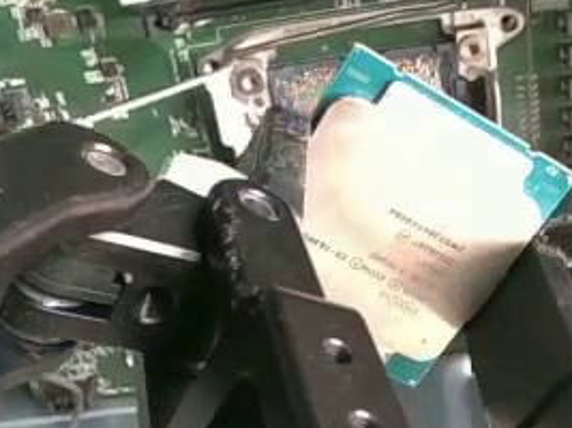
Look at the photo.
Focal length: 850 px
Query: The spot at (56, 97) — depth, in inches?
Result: 11.3 in
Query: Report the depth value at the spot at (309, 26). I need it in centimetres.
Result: 27.0 cm
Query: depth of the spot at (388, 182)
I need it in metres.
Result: 0.142 m
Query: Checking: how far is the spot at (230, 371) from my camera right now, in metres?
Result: 0.092 m
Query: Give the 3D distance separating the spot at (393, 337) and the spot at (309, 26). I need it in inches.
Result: 5.6 in
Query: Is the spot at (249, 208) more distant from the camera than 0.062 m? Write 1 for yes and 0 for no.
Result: 1
